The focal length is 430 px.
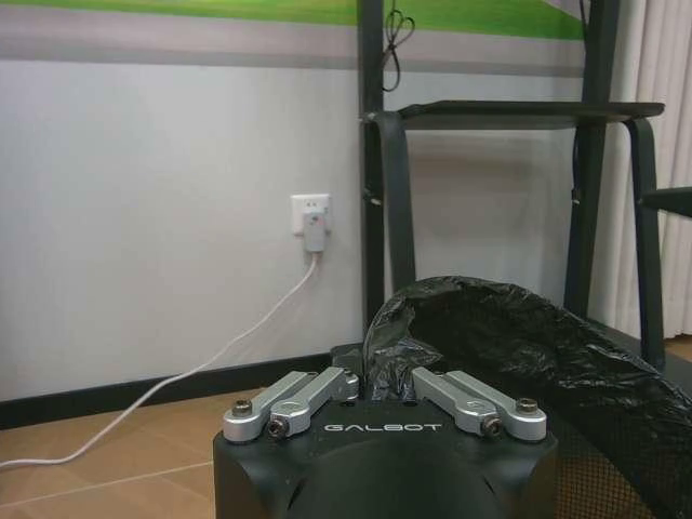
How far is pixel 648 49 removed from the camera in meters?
0.927

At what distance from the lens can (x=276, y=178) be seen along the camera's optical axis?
89.3cm

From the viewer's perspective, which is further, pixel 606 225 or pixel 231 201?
pixel 606 225

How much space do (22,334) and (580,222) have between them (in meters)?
1.204

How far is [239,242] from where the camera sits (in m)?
0.901

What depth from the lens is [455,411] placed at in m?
0.139

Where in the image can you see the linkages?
(290,403)

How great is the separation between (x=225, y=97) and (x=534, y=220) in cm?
80.0

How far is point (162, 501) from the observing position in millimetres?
650

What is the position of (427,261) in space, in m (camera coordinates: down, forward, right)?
(-0.011, 1.036, 0.199)

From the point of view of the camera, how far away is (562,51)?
3.334 feet

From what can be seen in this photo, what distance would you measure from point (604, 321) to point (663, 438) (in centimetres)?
94.7

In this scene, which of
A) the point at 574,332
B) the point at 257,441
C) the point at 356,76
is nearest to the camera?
the point at 257,441

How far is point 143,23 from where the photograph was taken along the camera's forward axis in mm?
766

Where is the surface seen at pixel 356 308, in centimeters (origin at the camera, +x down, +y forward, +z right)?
(10.2, 100.7, 2.5)

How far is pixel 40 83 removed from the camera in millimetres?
744

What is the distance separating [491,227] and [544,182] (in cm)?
18.5

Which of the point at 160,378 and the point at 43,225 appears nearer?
the point at 43,225
